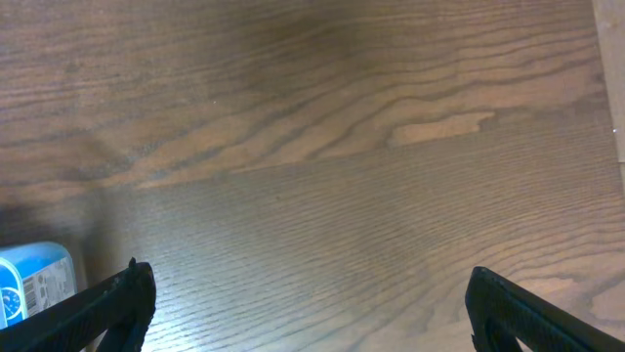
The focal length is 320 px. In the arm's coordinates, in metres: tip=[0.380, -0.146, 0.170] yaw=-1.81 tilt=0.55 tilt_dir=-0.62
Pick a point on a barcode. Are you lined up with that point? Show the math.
Barcode: pixel (29, 283)
Going straight down, the gripper lands at: (262, 231)
Error right in the picture ≈ -0.147 m
Error up in the picture ≈ -0.026 m
Picture right, in the arm's axes = (cos(yaw), sin(yaw)) = (cos(-1.81), sin(-1.81)) = (-0.237, -0.972)
Picture up, in the arm's axes = (-sin(yaw), cos(yaw)) = (0.972, -0.237)
Move = error right × picture right + error up × picture up = -0.147 × (-0.237, -0.972) + (-0.026) × (0.972, -0.237) = (0.010, 0.149) m
New position = tip + move = (0.380, -0.146) + (0.010, 0.149) = (0.390, 0.003) m
Length of the move = √(0.010² + 0.149²) = 0.149 m
Lined up (within 0.02 m)? 0.149 ≥ 0.02, so no
